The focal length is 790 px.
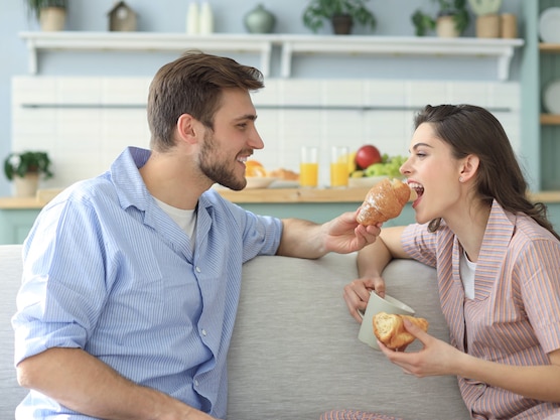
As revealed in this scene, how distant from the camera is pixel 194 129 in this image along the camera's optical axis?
201 cm

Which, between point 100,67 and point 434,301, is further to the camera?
point 100,67

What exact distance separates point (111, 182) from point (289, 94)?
3922 millimetres

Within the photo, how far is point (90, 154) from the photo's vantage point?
5.59 metres

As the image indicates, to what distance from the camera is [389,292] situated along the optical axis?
2.13 m

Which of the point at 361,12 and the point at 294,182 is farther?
the point at 361,12

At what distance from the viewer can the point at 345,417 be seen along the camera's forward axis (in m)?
1.93

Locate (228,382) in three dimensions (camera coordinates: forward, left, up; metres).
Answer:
(2.04, 0.13, -0.44)

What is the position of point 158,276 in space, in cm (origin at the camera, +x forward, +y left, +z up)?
(182, 28, -15)

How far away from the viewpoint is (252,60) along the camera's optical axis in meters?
5.68

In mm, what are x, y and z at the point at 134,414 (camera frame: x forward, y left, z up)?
(1666, 305, -428)

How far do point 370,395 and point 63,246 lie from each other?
0.87 meters

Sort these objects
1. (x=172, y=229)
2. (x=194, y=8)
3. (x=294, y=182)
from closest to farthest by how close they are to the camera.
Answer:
(x=172, y=229) < (x=294, y=182) < (x=194, y=8)

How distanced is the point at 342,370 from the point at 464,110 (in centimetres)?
73

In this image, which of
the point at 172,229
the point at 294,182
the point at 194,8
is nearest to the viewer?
the point at 172,229

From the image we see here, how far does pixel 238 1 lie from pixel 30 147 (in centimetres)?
179

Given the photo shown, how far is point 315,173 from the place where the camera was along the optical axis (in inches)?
175

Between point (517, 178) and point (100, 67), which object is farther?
point (100, 67)

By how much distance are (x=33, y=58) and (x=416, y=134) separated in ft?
13.5

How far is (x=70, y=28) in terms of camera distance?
5.59 m

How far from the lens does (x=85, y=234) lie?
1.73 m

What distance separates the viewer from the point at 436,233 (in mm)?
2112

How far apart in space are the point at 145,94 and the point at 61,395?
4.18 meters
